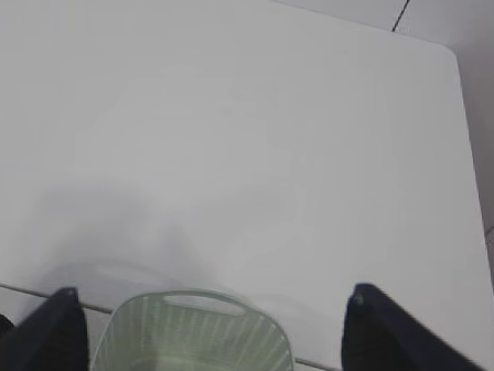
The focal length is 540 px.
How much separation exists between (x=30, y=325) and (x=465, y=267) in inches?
24.10

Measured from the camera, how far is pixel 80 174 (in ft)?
1.981

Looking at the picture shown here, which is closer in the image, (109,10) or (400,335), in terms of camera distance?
(400,335)

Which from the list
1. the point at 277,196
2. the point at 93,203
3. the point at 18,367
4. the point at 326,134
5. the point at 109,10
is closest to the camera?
the point at 18,367

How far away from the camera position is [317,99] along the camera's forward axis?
76.5 cm

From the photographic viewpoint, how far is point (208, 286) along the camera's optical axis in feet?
1.803

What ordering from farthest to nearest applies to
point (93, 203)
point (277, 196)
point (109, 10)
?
point (109, 10)
point (277, 196)
point (93, 203)

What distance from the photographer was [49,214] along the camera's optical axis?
0.564 meters

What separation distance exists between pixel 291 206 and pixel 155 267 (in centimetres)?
18.1

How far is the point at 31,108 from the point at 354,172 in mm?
406

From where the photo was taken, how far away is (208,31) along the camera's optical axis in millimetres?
811

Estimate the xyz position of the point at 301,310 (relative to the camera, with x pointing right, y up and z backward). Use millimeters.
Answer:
(55, -127, -556)

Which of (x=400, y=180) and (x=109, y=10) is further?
(x=109, y=10)

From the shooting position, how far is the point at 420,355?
8.8cm

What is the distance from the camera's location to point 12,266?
0.519 m

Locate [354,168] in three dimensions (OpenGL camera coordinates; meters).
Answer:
(0.136, 0.022, -0.696)

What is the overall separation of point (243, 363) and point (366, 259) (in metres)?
0.201

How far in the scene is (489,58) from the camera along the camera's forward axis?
3.009ft

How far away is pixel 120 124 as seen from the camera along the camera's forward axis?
66.0 cm

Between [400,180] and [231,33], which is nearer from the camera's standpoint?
[400,180]

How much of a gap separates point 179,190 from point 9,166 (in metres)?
0.190

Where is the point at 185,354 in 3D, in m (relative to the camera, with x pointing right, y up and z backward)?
(-0.056, -0.153, -0.491)

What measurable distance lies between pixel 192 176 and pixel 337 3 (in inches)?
16.79
